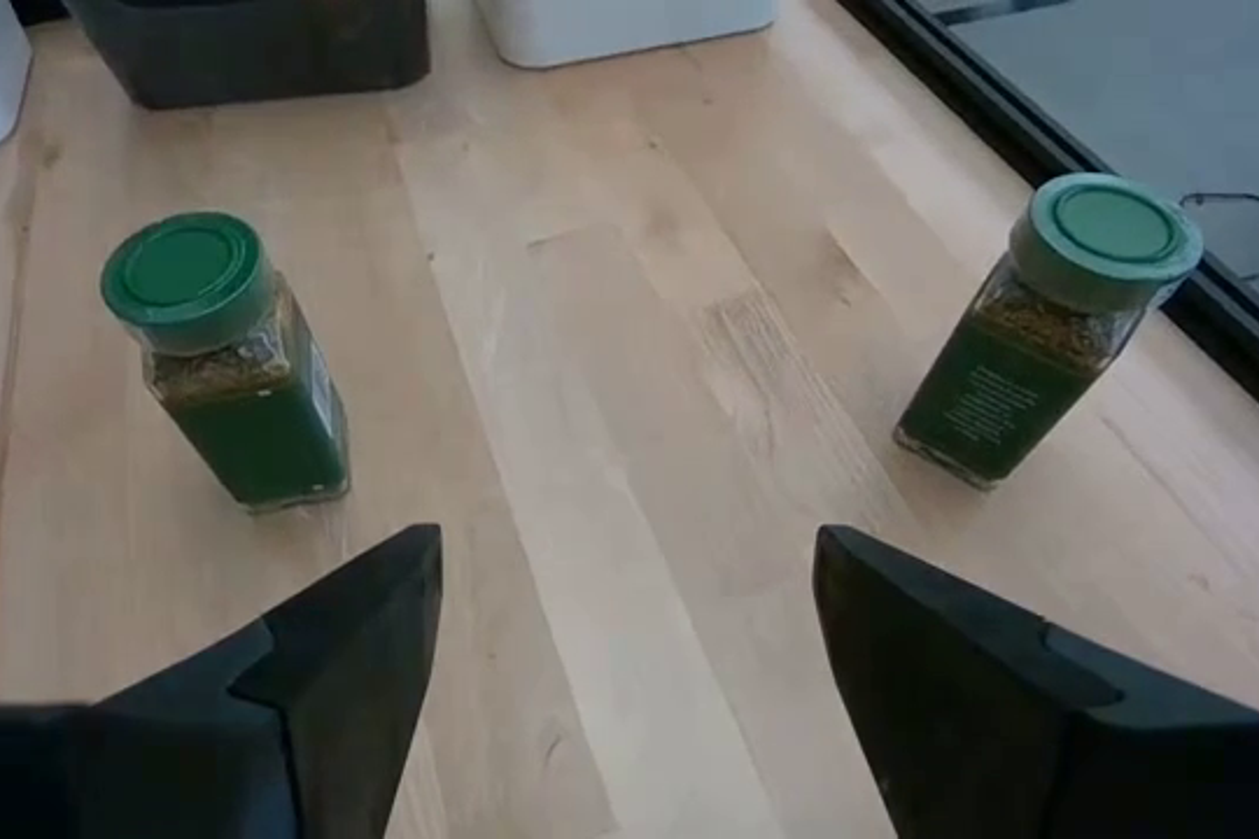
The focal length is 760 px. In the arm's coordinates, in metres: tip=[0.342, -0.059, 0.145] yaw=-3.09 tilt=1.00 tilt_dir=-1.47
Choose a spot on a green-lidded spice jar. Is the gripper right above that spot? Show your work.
Green-lidded spice jar: at (1099, 259)
Going straight down, the gripper lands at: (625, 778)
Offset right in the image ≈ 0.132 m
Offset up in the image ≈ 0.106 m
Image right, in the arm's axes = (cos(yaw), sin(yaw)) = (cos(-3.09), sin(-3.09)) = (-0.999, -0.052)
Image up, in the arm's axes = (-sin(yaw), cos(yaw)) = (0.052, -0.999)
Move = offset right × image right + offset up × image up = 0.132 × (-0.999, -0.052) + 0.106 × (0.052, -0.999) = (-0.126, -0.113) m
Target = tip + move = (0.342, -0.059) + (-0.126, -0.113) = (0.216, -0.172) m
Length of the move = √((-0.126)² + (-0.113)²) = 0.169 m
Lined up (within 0.02 m)? 0.169 ≥ 0.02, so no
